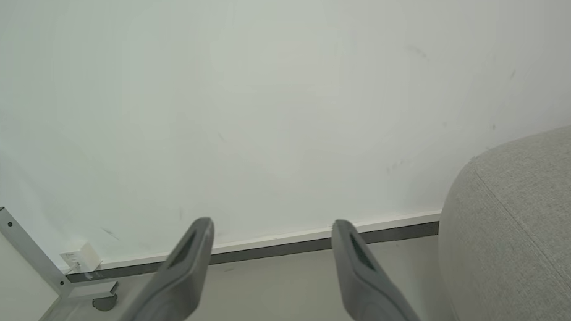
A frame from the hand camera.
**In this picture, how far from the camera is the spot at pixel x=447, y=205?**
~449 millimetres

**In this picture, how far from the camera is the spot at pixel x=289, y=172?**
~722 millimetres

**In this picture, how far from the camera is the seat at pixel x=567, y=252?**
~241 millimetres

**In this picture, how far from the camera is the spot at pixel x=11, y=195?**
~869 millimetres

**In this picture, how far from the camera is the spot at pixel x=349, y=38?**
~592 millimetres

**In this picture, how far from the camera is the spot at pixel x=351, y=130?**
~663 millimetres

